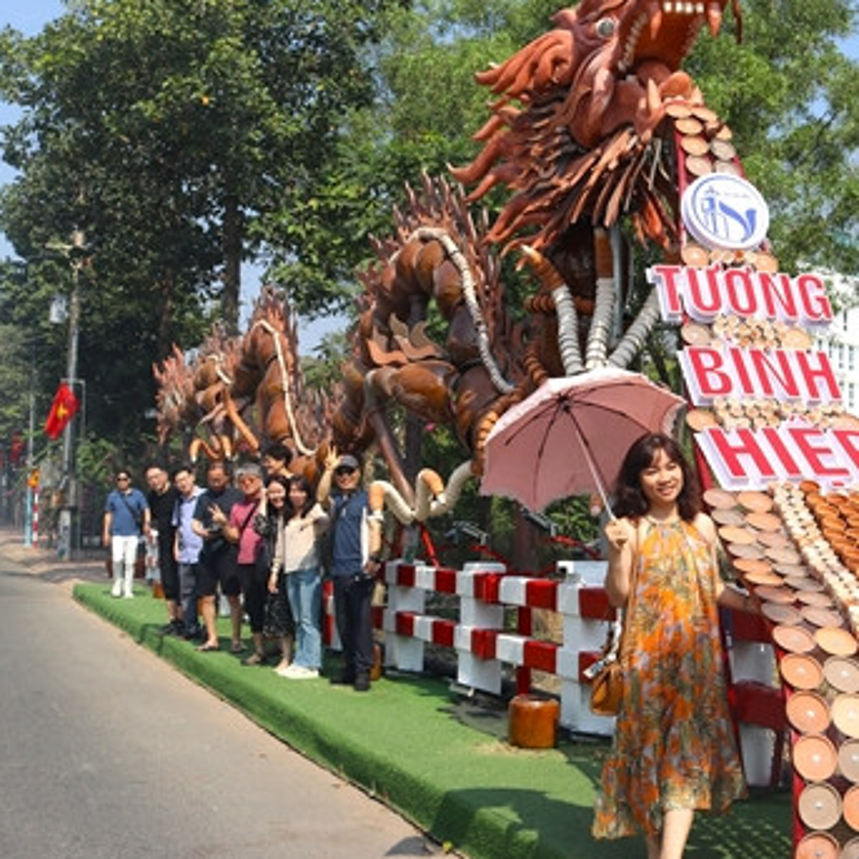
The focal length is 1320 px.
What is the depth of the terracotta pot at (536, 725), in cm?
689.5
